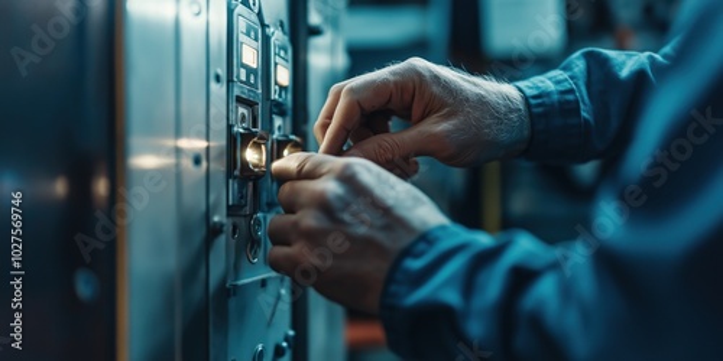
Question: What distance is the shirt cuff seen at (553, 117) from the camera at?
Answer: 99.8 centimeters.

